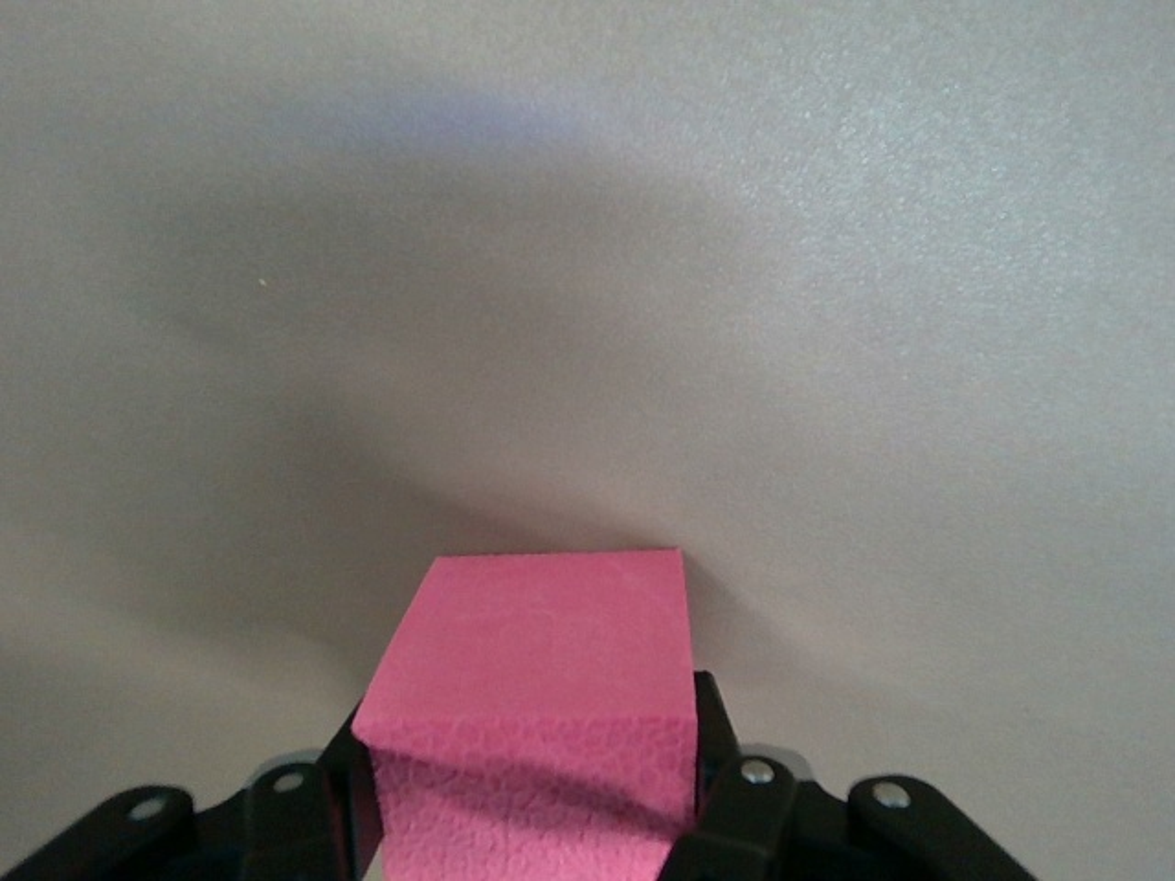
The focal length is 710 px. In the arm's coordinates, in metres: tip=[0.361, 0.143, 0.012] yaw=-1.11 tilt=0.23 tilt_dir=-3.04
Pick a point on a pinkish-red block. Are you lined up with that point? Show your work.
Pinkish-red block: pixel (527, 724)
Going straight down, the gripper lands at: (545, 701)
Error right in the image ≈ 0.003 m
Error up in the image ≈ 0.028 m, after correcting for the viewing angle (in raw pixels, the point is below the landing spot)
Image right, in the arm's axes = (cos(yaw), sin(yaw)) = (cos(-1.11), sin(-1.11)) = (0.445, -0.896)
Image up, in the arm's axes = (-sin(yaw), cos(yaw)) = (0.896, 0.445)
Move = error right * image right + error up * image up = 0.003 * (0.445, -0.896) + 0.028 * (0.896, 0.445) = (0.026, 0.010) m
New position = tip + move = (0.361, 0.143) + (0.026, 0.010) = (0.387, 0.153) m
Distance to move = sqrt(0.026^2 + 0.010^2) = 0.028 m
Lined up (within 0.02 m)? 0.028 >= 0.02, so no
